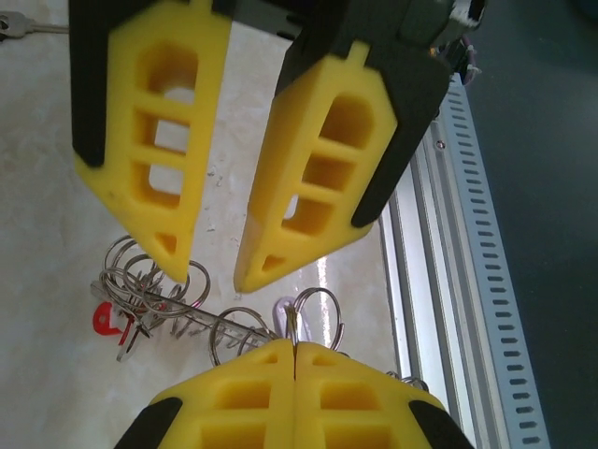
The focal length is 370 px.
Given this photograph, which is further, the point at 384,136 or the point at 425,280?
the point at 425,280

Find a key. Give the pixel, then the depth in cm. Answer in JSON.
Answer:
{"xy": [107, 321], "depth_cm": 23.6}

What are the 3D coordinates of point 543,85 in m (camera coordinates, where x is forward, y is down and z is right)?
(0.459, -0.179, 0.317)

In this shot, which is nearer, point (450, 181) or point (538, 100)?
point (450, 181)

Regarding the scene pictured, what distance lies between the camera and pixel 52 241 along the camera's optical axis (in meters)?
0.243

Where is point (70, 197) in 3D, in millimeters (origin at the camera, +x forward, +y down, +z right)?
(256, -21, -156)

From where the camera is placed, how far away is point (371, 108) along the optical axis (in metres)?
0.075

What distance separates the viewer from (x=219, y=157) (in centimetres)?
29.9

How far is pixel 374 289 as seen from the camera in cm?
29.7

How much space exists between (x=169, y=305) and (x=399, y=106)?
0.215 meters

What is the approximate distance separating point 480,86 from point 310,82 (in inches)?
17.00

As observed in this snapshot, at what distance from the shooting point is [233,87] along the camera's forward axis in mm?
326

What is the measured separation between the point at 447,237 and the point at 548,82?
297mm

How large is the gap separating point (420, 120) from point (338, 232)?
0.031 metres

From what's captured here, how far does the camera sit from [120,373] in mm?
229

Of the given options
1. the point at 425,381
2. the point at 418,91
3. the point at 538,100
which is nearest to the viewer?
the point at 418,91

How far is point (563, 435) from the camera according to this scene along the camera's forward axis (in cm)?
30.1

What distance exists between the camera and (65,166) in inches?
10.33
